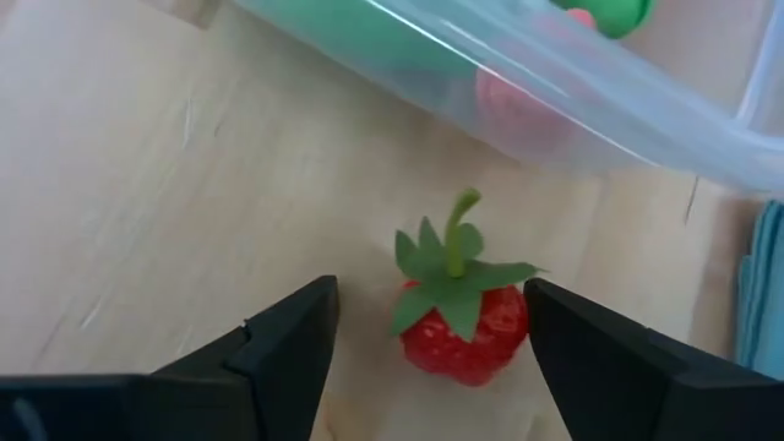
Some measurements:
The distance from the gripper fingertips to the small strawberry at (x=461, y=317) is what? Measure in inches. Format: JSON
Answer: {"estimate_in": 0.6}
